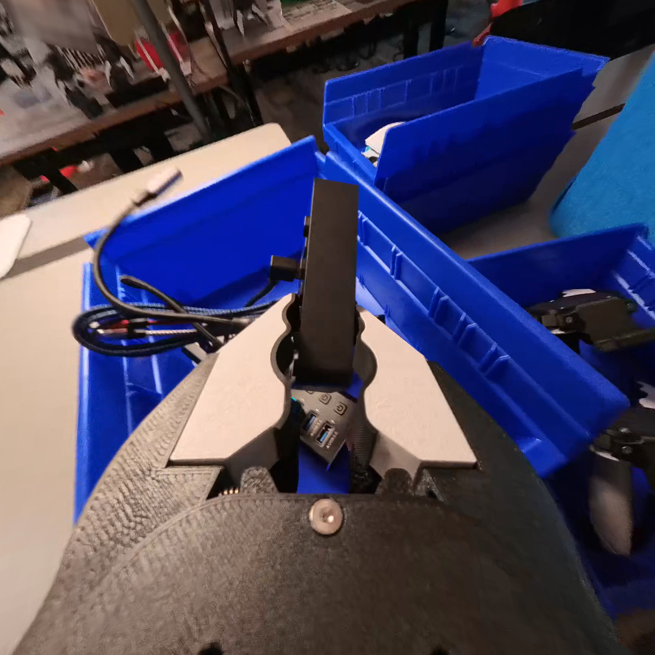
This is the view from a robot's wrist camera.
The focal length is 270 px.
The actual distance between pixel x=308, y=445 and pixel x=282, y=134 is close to 0.516 m.
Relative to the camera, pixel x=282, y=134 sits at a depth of 0.482 m.
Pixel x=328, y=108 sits 0.437 m from the camera.
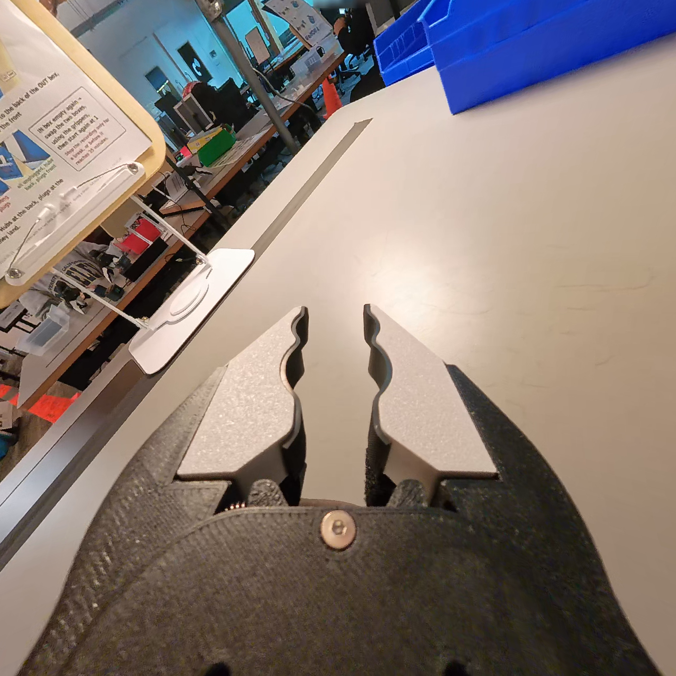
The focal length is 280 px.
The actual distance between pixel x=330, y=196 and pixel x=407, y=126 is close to 0.153 m.
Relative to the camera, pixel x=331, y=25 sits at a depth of 2.216 m.
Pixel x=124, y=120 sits 0.372 m from the camera.
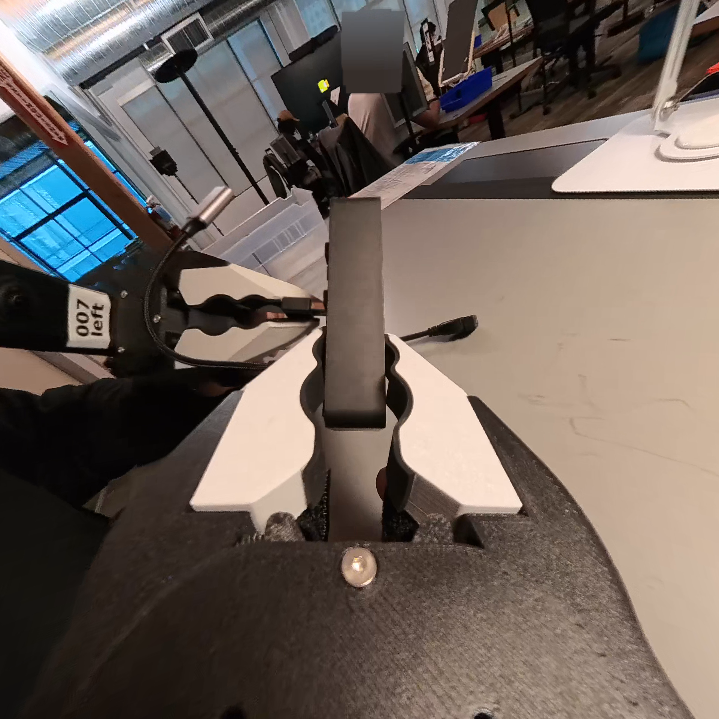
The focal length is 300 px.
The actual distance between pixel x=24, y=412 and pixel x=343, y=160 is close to 2.307 m.
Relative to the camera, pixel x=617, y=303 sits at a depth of 0.207 m.
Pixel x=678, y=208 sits 0.239 m from the camera.
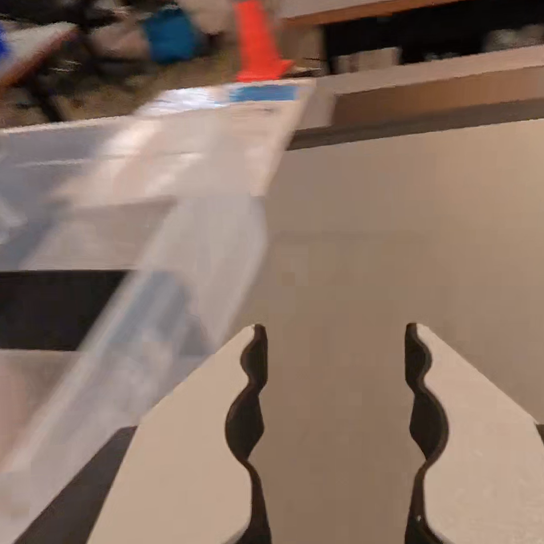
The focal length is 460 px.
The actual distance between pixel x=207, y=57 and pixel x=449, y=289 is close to 4.345 m.
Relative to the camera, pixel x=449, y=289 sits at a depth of 0.310 m.
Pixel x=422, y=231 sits 0.369 m from the camera.
